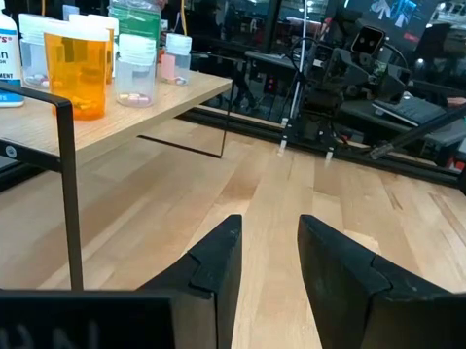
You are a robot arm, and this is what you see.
The end effector points straight at the translucent orange plastic medicine bottle at 75,41 after shifting 5.4 inches to the left and 2.8 inches up.
Aligning the TCP with the white cap at 178,42 requires a shift to the left.
The remaining forward travel before the fingers are even with the translucent orange plastic medicine bottle at 75,41 is 6.5 inches.
